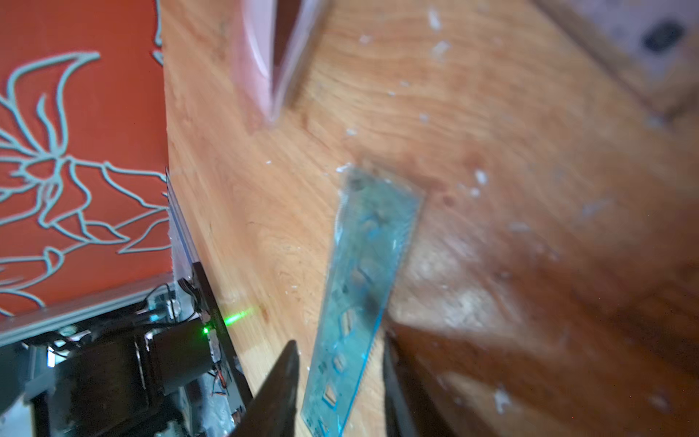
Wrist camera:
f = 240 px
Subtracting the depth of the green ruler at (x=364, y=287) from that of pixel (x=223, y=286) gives 168 millimeters.
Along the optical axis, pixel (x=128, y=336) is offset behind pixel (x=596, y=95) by 189 millimeters.
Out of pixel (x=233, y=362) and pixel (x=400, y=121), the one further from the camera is pixel (x=233, y=362).
